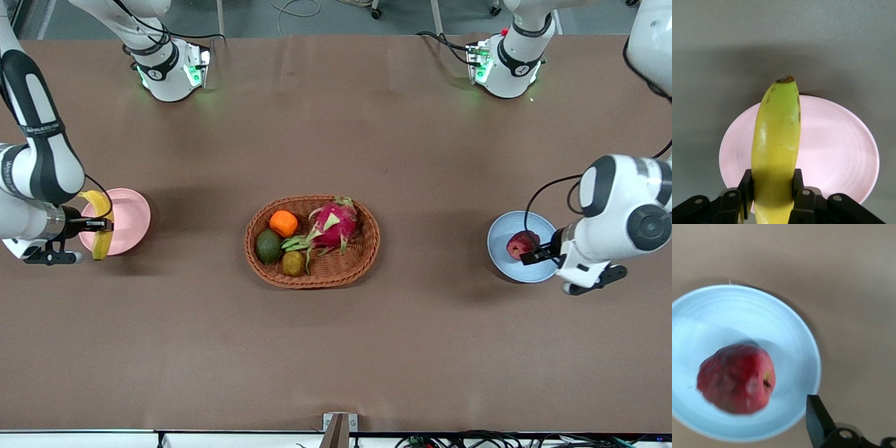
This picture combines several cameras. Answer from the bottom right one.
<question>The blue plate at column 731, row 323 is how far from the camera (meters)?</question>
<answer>About 0.276 m.</answer>
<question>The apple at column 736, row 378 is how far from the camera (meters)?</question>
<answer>About 0.217 m.</answer>
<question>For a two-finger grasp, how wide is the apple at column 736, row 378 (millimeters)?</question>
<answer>77 mm</answer>
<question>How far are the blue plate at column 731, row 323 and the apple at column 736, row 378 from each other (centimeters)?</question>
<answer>Somewhere around 7.8 cm.</answer>
